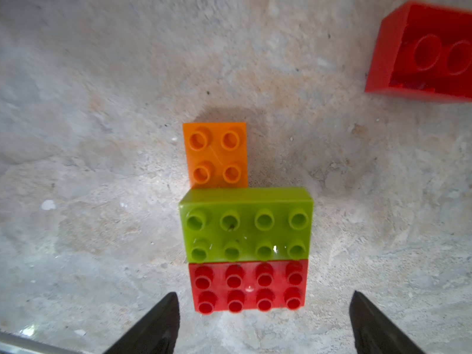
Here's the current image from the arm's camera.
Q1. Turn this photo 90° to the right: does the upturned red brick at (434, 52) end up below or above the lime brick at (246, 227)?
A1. below

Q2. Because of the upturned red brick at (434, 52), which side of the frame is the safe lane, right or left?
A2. left

